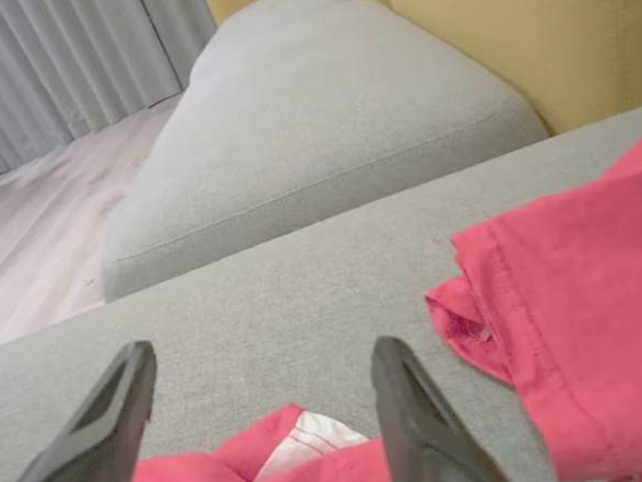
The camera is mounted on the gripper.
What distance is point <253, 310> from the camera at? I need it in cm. Around 33.8 centimetres.
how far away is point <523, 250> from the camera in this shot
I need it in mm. Maybe 240 millimetres.
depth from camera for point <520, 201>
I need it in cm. It's roughly 35.2 centimetres from the lens.
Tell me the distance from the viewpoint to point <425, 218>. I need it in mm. 375 millimetres from the camera.
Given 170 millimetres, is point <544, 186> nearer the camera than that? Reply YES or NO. NO
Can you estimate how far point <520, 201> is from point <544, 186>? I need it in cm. Roughly 2.1 centimetres.
